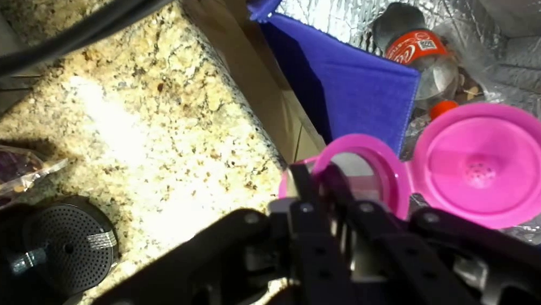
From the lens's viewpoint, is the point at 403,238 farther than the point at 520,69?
No

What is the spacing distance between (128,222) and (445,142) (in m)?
0.441

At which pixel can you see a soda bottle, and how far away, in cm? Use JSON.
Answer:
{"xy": [428, 63], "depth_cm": 48.2}

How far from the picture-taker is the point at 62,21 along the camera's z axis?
46.5 centimetres

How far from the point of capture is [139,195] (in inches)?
19.75

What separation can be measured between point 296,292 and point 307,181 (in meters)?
0.071

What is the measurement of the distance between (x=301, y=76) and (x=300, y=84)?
0.036 feet

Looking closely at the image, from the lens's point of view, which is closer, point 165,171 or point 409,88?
point 409,88

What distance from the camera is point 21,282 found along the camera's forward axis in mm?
474

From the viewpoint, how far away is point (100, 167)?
19.66 inches

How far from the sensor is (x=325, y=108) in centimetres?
56.4

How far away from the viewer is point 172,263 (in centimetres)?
9.9

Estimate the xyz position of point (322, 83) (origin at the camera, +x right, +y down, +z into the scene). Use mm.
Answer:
(72, -97, 560)

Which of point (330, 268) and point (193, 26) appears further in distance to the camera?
point (193, 26)

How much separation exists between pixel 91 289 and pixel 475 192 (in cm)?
53.1

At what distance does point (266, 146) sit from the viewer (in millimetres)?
472

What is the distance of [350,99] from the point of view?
447 millimetres

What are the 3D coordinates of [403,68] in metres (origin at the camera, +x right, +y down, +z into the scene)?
(0.097, -0.062, 0.299)

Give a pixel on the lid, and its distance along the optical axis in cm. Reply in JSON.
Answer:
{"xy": [487, 168], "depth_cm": 16.5}
